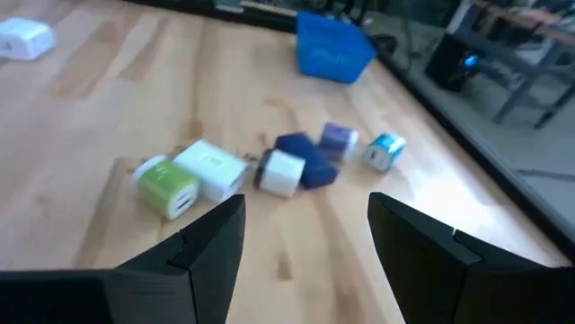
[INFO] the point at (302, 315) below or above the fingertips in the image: below
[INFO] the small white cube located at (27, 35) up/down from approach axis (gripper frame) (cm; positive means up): 7.1
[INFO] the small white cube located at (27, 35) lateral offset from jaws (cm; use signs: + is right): -27.9
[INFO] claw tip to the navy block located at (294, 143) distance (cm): 17.6
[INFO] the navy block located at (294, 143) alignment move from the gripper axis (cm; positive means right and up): -0.3, -2.9
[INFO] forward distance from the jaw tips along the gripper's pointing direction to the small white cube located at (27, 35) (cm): 22.9
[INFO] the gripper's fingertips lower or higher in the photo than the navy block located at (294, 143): lower
